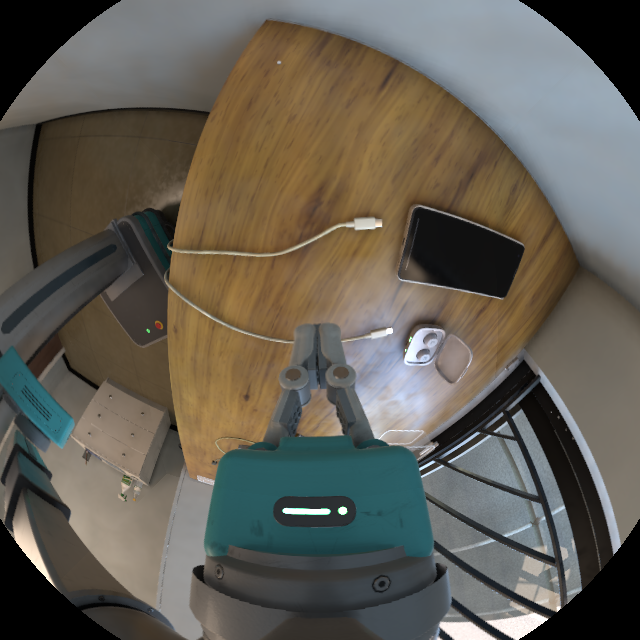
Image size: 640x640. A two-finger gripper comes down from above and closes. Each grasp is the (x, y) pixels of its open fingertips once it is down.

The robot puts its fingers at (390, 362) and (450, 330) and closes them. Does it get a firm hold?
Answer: No

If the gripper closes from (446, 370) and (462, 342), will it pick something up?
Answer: No

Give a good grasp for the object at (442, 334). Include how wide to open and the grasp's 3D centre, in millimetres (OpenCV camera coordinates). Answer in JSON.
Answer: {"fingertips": [[399, 361], [460, 331]], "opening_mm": 90, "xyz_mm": [142, 34, 264]}

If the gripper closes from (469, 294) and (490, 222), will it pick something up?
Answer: Yes

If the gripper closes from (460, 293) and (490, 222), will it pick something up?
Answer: Yes

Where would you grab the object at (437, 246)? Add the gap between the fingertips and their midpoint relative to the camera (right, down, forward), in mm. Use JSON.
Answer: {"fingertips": [[454, 292], [479, 217]], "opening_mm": 90, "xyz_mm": [158, -68, 201]}

